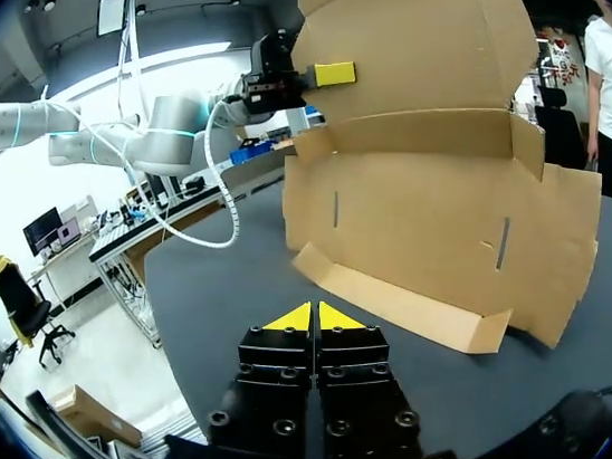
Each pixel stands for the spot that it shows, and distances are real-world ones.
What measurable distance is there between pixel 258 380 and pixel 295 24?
4.272 meters

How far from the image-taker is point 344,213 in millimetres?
272

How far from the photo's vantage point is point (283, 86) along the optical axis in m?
0.254

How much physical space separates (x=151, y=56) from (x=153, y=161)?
2961 mm

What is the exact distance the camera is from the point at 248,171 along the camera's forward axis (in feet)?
6.004

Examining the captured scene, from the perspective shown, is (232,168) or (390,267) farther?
(232,168)

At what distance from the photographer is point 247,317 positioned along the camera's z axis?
263 mm

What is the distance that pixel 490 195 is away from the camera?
143mm

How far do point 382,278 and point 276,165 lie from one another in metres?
1.968

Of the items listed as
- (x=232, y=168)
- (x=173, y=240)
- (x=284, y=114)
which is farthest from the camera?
(x=284, y=114)

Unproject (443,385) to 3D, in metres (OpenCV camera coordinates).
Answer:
(0.104, 0.122, 0.127)

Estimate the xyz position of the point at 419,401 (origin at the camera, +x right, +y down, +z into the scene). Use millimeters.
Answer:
(82, 129, 125)

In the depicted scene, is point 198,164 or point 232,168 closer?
point 232,168

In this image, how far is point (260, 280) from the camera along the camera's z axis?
1.080 feet

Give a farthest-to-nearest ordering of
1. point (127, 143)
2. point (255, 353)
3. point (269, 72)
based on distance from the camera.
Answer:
point (127, 143) > point (269, 72) > point (255, 353)

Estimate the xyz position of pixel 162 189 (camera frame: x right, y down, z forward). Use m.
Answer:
(-0.839, -0.227, 1.176)

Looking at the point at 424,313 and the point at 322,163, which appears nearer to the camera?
the point at 424,313

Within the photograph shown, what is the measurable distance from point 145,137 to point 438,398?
51.6 cm

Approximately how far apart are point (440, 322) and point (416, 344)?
0.034 metres

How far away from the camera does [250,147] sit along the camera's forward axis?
2187 millimetres

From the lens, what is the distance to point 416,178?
198mm

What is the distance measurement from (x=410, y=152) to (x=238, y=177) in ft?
5.699

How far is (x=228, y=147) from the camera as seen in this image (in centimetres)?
290.8
